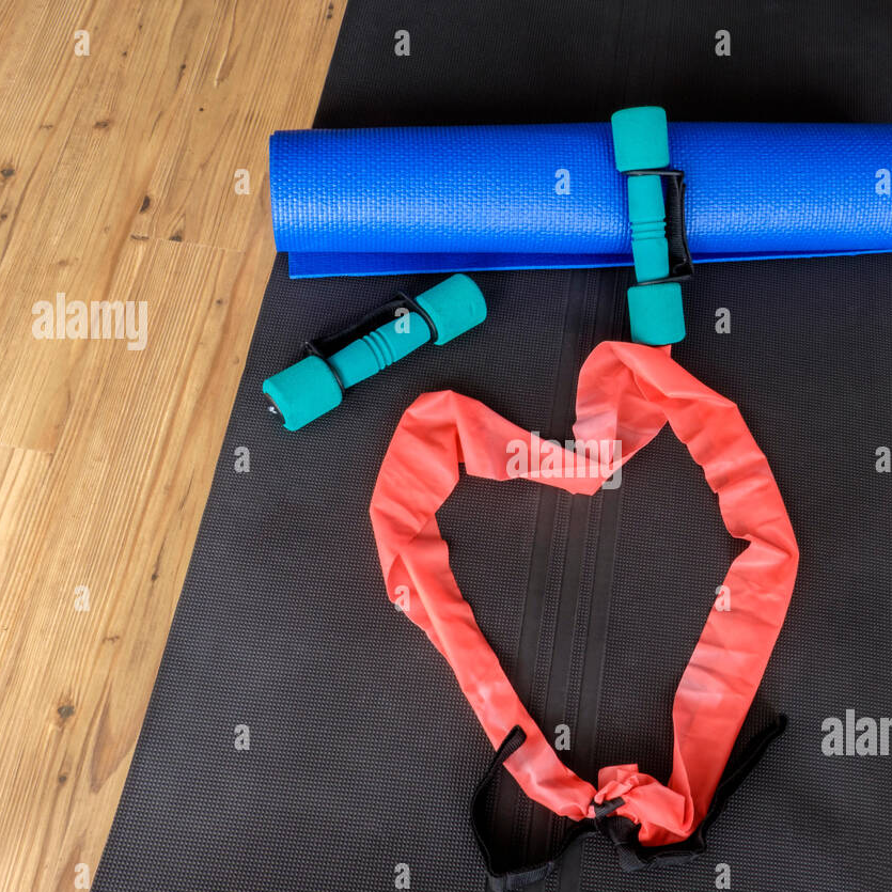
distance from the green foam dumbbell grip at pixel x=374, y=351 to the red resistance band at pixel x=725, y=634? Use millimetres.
386 mm
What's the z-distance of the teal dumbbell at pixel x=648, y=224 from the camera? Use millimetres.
1034 mm
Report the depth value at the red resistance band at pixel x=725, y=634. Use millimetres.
985 mm
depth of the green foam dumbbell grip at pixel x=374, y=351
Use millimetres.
1032 mm
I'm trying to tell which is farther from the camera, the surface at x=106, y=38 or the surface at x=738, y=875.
the surface at x=106, y=38
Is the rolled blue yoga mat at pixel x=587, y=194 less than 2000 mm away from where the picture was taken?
yes
